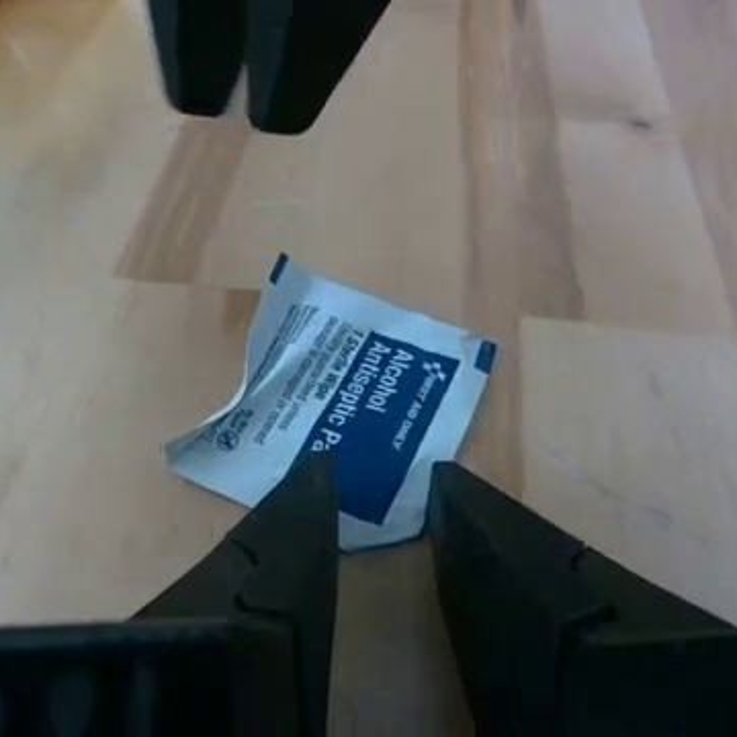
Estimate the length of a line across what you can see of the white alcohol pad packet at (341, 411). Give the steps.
Real size ~ 3.7 cm
Opposite edges: (243, 369), (451, 459)
Size in the image = sqrt((451 - 243)**2 + (459 - 369)**2) = 227 px
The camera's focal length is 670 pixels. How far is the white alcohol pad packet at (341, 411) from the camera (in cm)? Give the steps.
Distance from the camera = focal length * real size / size in the image = 670 * 3.7 / 227 = 10.9 cm
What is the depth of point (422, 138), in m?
0.146
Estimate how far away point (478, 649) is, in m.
0.083
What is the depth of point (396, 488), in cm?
9.7
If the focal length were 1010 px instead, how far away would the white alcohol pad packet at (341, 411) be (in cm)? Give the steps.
Distance from the camera = focal length * real size / size in the image = 1010 * 3.7 / 227 = 16.5 cm
